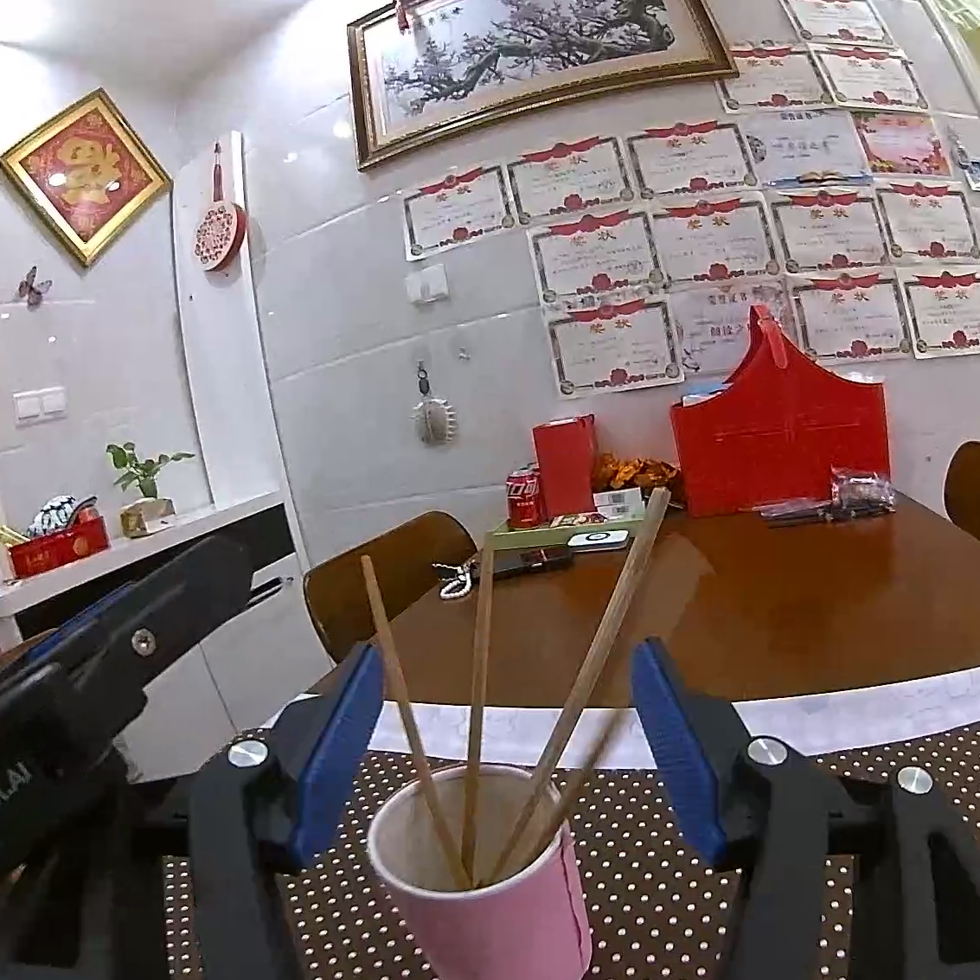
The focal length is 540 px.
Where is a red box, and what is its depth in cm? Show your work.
Pixel: (565, 446)
Edge pixels: (539, 470), (593, 463)
Apparent size = √((593 − 539)² + (470 − 463)²) = 54 px
True size ≈ 10.9 cm
Distance = focal length × true size / apparent size = 540 × 10.9 / 54 = 109.0 cm
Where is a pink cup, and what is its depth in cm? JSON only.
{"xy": [507, 946], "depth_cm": 15.8}
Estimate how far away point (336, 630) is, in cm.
83.2
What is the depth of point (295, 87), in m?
1.216
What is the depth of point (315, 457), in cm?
145.3
